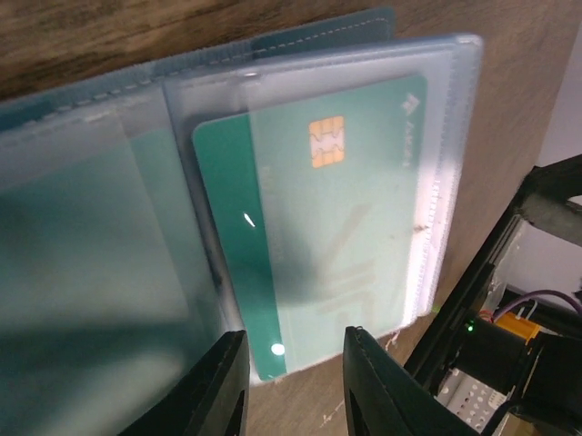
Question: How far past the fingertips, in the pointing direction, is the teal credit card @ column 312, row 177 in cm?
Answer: 0.7 cm

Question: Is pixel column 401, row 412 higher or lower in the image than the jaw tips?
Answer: lower

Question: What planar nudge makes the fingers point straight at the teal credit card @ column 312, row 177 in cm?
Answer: 0.3 cm to the right and 4.6 cm up

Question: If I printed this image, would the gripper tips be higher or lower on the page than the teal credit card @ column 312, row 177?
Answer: lower

